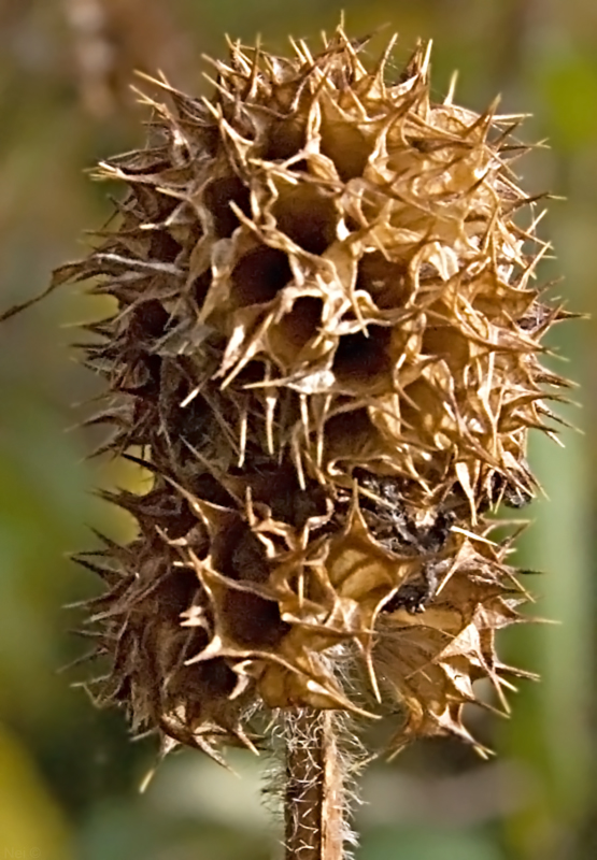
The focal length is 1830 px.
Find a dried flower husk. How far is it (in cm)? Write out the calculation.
Pixel: (312, 393)
Edge pixels: (253, 743), (339, 28)
Apparent size = √((339 − 253)² + (743 − 28)²) = 720 px
Actual size ≈ 4.1 cm
Distance = focal length × actual size ÷ apparent size = 1830 × 4.1 ÷ 720 = 10.4 cm
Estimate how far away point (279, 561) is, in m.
0.10
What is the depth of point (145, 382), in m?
0.11
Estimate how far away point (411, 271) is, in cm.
10.1
